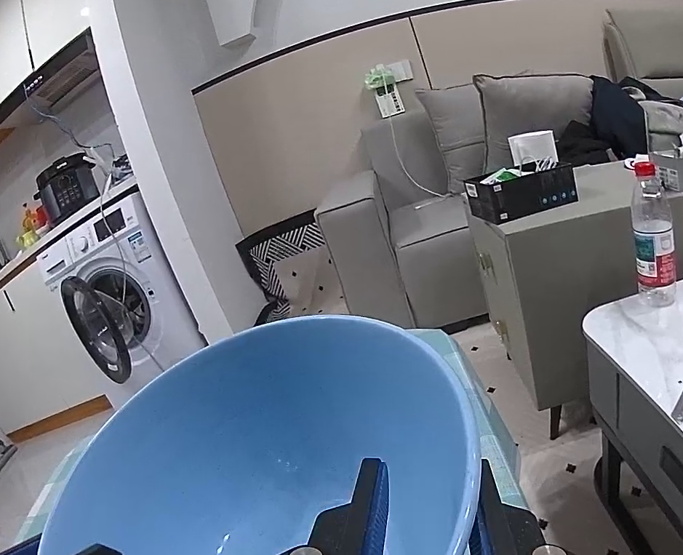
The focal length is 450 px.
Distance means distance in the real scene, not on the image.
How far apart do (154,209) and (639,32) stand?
221.4cm

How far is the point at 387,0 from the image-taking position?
175.7cm

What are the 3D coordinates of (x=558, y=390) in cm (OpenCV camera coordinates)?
(41.6, 20.9, 76.4)

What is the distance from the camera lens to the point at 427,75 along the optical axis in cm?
184.0

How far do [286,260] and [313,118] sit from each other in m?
0.689

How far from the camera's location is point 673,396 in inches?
15.37

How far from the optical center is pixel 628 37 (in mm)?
1535

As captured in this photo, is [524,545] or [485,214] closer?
[524,545]

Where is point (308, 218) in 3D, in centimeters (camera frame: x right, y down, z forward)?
(-16.0, -27.7, 208.6)

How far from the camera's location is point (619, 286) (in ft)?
2.233

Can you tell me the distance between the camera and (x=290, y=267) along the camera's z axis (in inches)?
85.74

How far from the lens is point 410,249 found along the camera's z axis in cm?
131.4

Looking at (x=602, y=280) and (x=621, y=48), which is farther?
(x=621, y=48)

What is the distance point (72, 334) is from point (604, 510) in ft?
7.040

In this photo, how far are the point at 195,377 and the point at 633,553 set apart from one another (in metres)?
0.737

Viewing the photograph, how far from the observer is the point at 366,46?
71.45 inches

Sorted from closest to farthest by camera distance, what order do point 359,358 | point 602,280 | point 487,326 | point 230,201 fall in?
point 359,358
point 602,280
point 487,326
point 230,201

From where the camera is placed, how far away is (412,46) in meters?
1.796

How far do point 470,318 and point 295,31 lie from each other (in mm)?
1508

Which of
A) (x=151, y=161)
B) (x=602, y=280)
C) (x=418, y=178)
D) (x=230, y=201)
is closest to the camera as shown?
(x=602, y=280)

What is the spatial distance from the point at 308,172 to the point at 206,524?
1.953m

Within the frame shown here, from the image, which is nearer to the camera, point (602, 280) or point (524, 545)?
point (524, 545)

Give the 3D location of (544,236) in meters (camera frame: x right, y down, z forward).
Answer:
(0.323, -0.075, 0.670)
